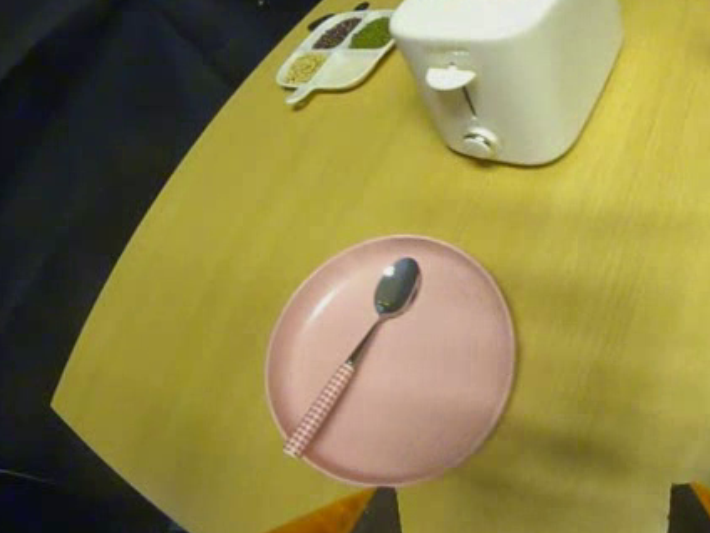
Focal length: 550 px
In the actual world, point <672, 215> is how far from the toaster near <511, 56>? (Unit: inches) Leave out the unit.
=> 7.2
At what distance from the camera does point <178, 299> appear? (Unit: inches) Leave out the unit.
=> 22.5
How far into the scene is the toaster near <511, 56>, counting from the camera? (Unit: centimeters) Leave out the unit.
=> 33.5
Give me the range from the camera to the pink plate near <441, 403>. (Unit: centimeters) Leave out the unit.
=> 36.6
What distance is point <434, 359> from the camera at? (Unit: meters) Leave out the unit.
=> 0.386
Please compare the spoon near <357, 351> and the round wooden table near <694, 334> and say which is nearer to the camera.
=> round wooden table
